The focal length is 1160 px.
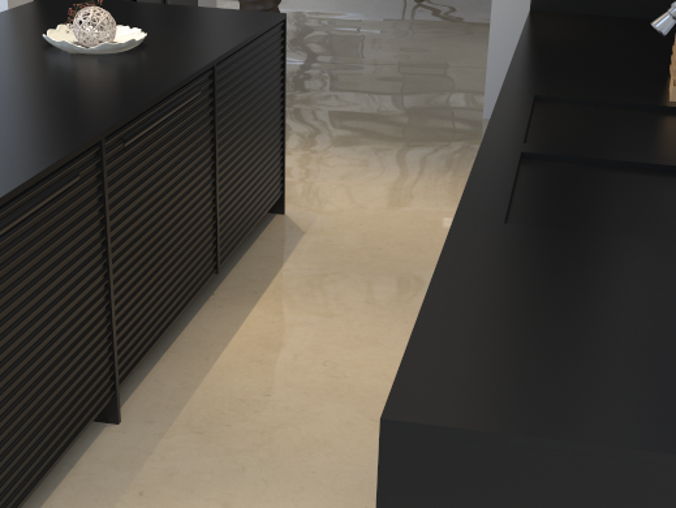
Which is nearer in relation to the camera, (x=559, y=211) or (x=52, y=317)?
(x=559, y=211)

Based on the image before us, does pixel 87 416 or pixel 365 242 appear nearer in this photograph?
pixel 87 416

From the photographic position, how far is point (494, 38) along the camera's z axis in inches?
258

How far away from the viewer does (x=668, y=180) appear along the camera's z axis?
2841 millimetres

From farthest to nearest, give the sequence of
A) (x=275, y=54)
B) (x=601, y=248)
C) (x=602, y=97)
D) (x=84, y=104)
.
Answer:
(x=275, y=54) > (x=602, y=97) > (x=84, y=104) > (x=601, y=248)

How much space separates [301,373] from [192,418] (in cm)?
43

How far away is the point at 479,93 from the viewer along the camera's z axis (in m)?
7.31

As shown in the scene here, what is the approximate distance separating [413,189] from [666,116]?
209 cm

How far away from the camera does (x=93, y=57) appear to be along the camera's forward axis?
383 centimetres

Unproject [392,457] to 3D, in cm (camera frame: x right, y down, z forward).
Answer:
(8, 30, 167)

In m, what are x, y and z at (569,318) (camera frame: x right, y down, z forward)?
(0.41, 0.11, 2.00)

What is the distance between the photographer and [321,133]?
20.7 feet

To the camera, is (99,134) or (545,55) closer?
(99,134)

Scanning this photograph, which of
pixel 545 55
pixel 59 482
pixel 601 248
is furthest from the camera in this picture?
pixel 545 55

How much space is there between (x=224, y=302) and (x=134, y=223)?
35.3 inches

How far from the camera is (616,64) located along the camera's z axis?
4.05 metres

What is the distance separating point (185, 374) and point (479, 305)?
1.76 m

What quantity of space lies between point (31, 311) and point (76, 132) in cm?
53

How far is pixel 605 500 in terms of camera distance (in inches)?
63.8

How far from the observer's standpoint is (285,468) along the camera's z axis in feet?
10.2

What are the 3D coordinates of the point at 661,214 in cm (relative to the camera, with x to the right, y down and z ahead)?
(73, -9, 260)

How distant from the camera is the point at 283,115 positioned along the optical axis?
4887 mm

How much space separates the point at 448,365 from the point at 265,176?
294 centimetres
